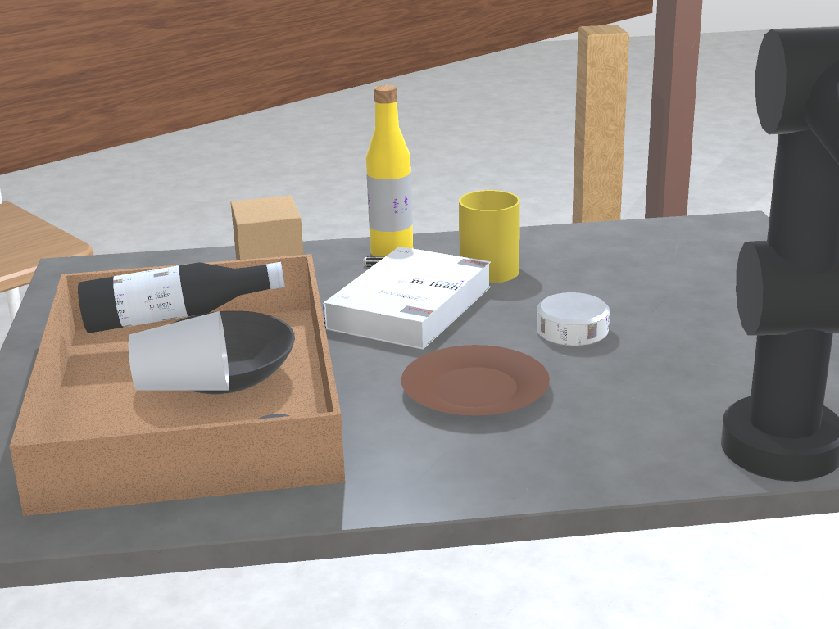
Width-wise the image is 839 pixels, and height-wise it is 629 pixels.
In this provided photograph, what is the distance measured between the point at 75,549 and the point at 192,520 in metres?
0.105

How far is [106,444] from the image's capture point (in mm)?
1103

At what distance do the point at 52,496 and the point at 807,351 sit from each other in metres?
0.707

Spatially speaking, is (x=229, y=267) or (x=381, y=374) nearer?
(x=381, y=374)

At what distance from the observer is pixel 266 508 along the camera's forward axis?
112.2cm

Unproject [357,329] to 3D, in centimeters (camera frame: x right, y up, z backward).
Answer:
(-7.4, -1.8, -144.3)

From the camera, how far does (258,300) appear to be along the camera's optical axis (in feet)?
4.897

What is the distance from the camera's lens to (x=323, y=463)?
1146 mm

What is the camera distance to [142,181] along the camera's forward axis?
4125 millimetres

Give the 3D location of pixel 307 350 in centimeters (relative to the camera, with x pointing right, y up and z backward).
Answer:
(-13.0, -4.2, -140.6)

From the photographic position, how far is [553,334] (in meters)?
1.402

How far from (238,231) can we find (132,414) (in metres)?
0.326

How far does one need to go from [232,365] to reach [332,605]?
2.701 feet

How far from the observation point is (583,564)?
7.040ft

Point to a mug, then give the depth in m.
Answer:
(491,231), 1.544 m

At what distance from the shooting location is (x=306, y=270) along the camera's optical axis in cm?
148.6

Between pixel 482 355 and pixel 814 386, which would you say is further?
pixel 482 355

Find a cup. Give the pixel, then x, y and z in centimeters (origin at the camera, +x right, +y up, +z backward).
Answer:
(181,355), at (-23.5, -4.1, -119.2)

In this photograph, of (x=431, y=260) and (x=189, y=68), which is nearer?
(x=431, y=260)
